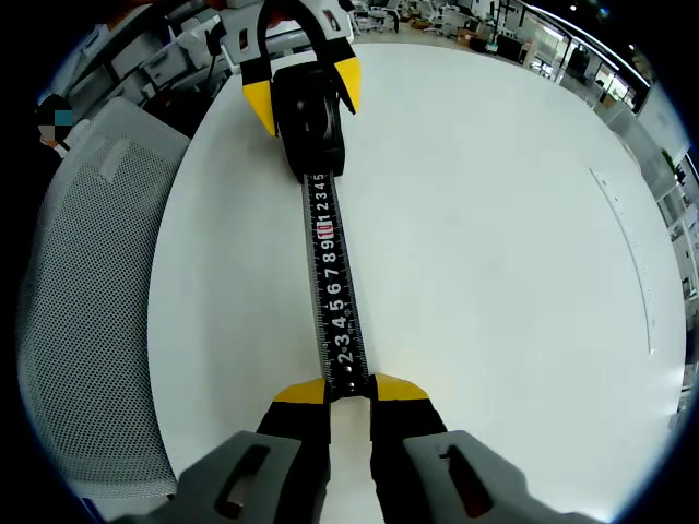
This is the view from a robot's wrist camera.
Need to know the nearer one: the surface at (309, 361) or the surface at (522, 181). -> surface at (309, 361)
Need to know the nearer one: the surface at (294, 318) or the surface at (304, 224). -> surface at (294, 318)
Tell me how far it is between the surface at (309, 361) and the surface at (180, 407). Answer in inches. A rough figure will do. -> 5
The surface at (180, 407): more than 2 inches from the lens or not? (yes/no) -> yes
